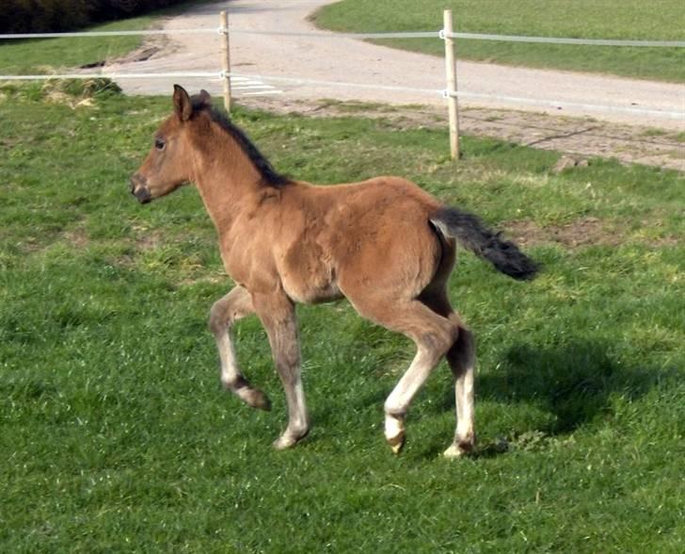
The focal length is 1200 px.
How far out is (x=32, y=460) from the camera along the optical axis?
5973 mm

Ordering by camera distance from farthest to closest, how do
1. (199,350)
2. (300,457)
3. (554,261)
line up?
(554,261) > (199,350) > (300,457)

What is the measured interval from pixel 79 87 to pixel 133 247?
8.73 m

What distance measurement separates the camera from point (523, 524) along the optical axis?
17.2ft

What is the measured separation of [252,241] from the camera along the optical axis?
248 inches

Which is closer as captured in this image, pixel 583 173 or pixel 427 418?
pixel 427 418

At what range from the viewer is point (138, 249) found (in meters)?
10.1

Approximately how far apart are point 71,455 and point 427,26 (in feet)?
92.1

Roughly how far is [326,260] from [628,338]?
2336 mm

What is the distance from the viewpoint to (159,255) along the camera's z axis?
9.62m

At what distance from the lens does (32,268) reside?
366 inches

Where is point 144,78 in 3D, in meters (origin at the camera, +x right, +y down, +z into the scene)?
(-3.96, -3.96, 23.94)

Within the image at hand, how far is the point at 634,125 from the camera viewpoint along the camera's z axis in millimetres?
15344

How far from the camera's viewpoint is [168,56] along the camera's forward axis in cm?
3000

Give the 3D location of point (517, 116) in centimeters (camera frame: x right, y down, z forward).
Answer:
(238, -218, 1627)

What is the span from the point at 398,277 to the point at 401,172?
671 centimetres

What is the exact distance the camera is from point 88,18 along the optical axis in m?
38.7

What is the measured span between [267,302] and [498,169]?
21.9 ft

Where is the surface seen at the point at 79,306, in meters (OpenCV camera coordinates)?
(-1.81, 0.20, 8.26)

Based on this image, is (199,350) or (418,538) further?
(199,350)

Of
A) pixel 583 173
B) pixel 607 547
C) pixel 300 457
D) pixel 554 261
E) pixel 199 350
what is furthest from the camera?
pixel 583 173

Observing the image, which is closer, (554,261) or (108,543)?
(108,543)

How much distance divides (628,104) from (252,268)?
13.0 meters
